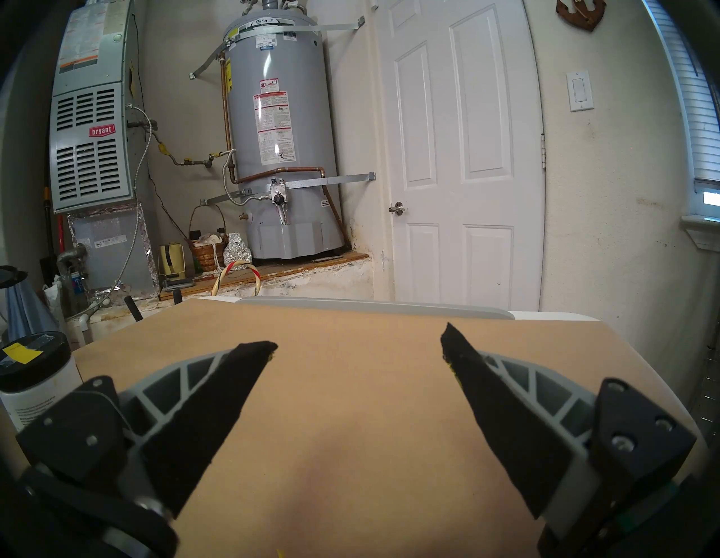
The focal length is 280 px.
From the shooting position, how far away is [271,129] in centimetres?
140.1

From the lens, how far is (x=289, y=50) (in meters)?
1.343

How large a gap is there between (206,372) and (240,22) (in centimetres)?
198.7

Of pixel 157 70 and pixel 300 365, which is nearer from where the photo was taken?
pixel 300 365

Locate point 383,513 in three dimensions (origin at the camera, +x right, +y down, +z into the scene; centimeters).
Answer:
(1.4, 12.0, 11.9)

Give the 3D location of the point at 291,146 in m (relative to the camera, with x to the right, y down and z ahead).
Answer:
(-0.349, -0.690, 1.440)

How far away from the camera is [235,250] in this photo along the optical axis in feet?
5.089

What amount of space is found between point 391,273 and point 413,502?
147.3 centimetres

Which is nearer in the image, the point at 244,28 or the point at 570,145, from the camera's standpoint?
the point at 570,145

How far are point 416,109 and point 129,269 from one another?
4.997 ft

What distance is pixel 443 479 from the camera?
135mm

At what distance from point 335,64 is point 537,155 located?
4.563ft

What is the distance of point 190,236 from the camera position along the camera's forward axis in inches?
59.82

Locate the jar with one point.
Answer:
(36, 386)

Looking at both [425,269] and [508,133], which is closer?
[508,133]

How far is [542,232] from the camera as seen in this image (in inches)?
32.40

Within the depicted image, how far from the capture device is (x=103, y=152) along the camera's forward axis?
91.1cm

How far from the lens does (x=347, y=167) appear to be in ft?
5.557
